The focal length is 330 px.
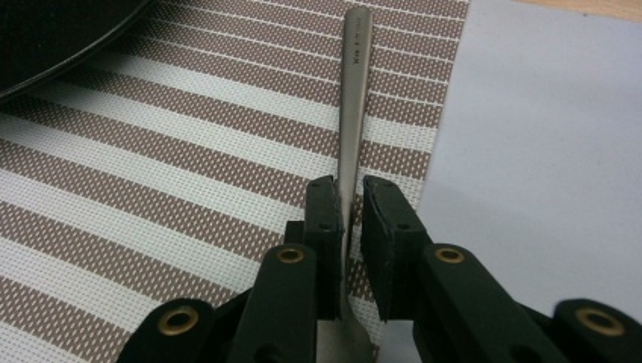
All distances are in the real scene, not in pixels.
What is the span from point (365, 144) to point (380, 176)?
14 millimetres

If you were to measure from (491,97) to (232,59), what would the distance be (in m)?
0.112

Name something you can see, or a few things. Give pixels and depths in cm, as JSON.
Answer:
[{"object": "striped mat", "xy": [188, 188], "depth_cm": 12.2}, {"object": "fork", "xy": [352, 114], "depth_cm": 12.6}]

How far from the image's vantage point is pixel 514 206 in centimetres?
11.3

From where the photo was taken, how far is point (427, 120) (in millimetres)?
129

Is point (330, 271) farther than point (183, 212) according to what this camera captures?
No

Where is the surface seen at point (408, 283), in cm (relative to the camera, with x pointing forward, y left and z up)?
(6.7, -1.8, -2.1)

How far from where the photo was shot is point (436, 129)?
0.128 metres

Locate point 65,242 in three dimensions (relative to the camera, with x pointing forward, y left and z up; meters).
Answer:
(0.115, 0.090, -0.022)

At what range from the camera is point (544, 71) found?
137mm

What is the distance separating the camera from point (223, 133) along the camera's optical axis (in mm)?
131

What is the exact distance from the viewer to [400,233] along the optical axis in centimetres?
6.5

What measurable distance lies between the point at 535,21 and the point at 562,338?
152mm

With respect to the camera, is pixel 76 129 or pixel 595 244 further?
pixel 76 129

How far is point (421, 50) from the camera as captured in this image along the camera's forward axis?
14.5cm

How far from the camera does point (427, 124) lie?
0.421 feet

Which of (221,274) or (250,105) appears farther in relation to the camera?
(250,105)

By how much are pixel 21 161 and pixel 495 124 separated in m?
0.188
